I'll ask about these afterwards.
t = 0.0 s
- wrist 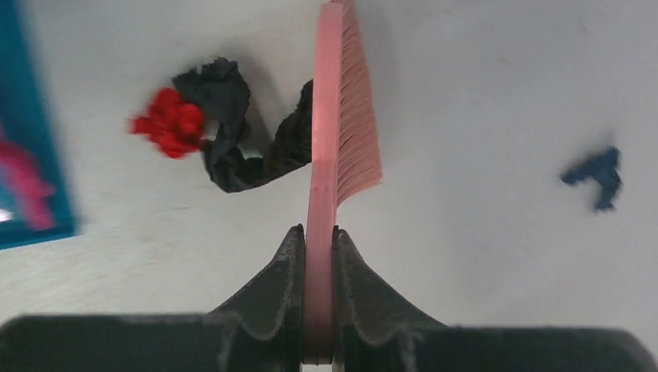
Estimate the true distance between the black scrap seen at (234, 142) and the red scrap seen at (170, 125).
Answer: 3.6 cm
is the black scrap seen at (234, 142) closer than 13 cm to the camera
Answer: no
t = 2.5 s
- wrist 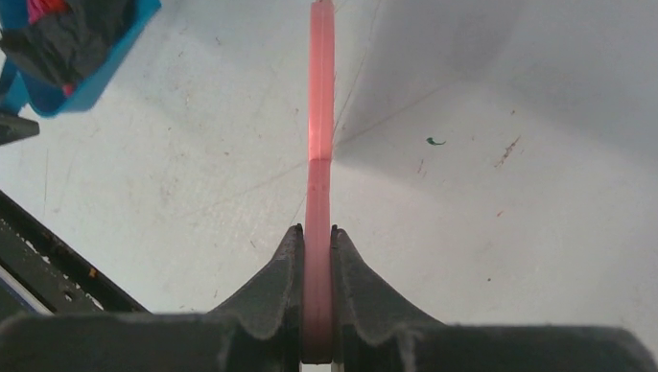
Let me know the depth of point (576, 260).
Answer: 25.6 cm
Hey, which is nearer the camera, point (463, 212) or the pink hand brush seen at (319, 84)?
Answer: the pink hand brush seen at (319, 84)
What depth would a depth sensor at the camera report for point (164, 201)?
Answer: 35.8 cm
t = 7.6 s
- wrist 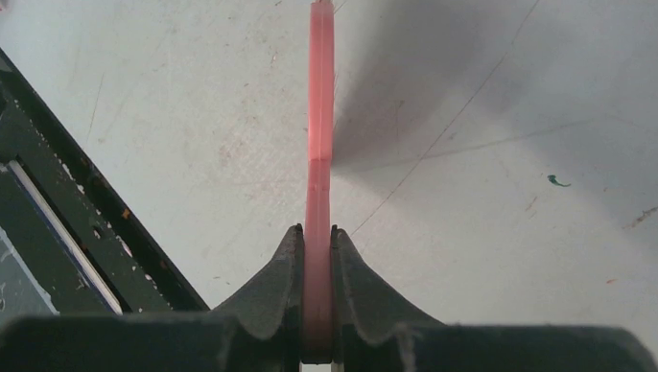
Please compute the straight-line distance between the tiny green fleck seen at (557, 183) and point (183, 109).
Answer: 27.5 cm
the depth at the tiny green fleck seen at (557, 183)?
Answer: 24.0 cm
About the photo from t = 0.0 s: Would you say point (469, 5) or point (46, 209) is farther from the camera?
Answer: point (469, 5)
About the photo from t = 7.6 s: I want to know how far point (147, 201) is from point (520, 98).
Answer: 30.2 cm
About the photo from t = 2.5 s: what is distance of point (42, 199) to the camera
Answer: 41.1 cm
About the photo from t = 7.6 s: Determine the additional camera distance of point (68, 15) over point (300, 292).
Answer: 27.7 cm
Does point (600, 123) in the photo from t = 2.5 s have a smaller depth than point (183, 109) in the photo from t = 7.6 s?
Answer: yes
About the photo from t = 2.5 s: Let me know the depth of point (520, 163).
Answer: 26.3 cm
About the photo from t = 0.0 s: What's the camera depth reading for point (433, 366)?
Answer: 3.4 cm
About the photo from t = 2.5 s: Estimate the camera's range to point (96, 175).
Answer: 38.3 cm
